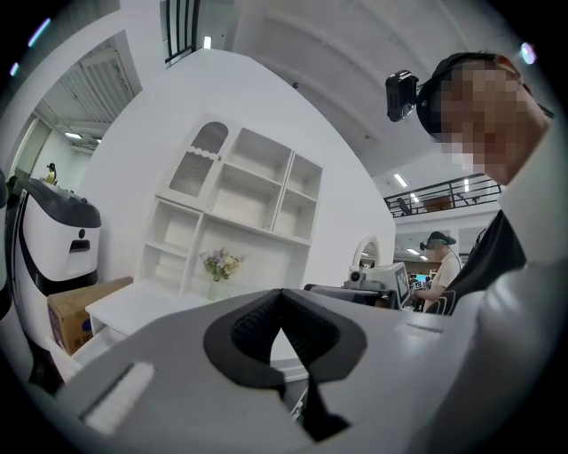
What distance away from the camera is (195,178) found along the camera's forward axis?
2.135ft

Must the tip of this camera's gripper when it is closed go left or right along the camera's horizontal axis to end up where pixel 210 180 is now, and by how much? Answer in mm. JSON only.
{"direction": "left", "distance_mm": 399}

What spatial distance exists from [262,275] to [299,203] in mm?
641

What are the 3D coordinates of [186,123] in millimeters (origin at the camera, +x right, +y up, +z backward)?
(-812, 875, -849)

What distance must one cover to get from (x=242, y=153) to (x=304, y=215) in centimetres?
72.4

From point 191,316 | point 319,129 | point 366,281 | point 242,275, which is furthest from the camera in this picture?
point 319,129

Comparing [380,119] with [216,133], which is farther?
[380,119]

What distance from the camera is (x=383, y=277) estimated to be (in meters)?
0.171

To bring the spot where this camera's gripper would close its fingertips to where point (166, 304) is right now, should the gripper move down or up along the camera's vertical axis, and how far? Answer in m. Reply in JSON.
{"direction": "down", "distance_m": 0.330}

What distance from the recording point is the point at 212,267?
717 mm

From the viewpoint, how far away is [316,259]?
1.200 m

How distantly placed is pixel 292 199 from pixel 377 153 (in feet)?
17.118

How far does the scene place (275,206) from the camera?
2.794 ft

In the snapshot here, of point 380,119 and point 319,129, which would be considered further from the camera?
point 380,119

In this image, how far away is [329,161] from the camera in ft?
4.705

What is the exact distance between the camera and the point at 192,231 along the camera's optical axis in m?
0.831

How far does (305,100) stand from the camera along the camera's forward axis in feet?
4.763

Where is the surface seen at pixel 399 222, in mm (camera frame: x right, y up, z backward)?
(4781, 105, -4369)

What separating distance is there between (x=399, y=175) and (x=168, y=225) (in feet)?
22.167

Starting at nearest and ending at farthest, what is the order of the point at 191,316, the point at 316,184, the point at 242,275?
1. the point at 191,316
2. the point at 242,275
3. the point at 316,184

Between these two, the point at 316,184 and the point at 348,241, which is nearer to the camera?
the point at 316,184

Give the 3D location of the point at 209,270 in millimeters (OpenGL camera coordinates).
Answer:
(-425, -272, -727)

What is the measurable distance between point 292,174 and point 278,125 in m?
0.580

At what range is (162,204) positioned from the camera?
0.615 m

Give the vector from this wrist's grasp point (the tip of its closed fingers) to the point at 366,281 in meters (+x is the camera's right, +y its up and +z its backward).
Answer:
(0.134, -0.042, -0.083)

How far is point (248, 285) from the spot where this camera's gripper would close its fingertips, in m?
0.962

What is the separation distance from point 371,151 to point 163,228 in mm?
5940
